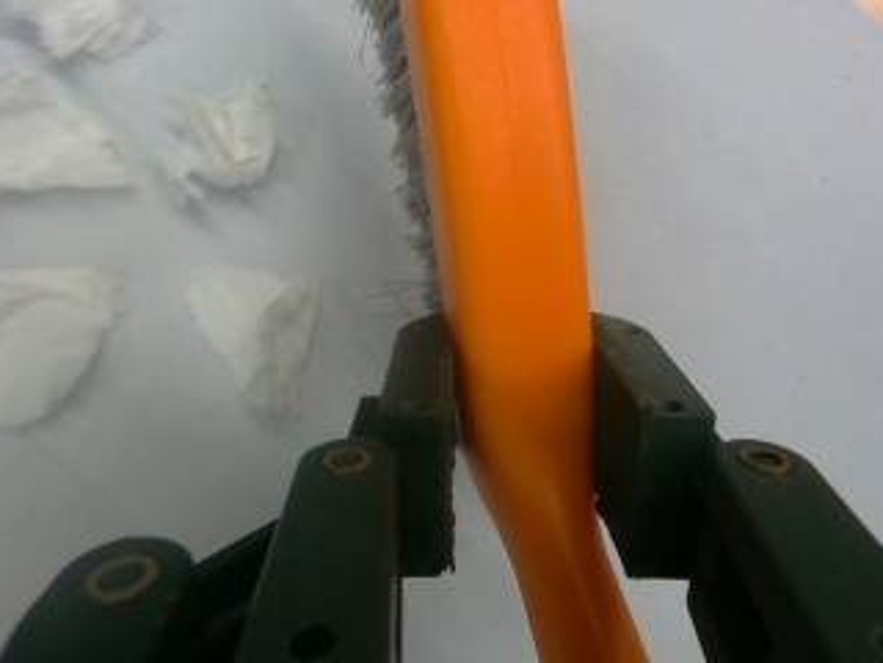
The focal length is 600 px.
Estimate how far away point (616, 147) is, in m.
0.20
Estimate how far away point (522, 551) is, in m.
0.10
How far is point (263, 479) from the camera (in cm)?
16.8
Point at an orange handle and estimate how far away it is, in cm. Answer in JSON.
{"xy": [484, 45], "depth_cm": 8.1}
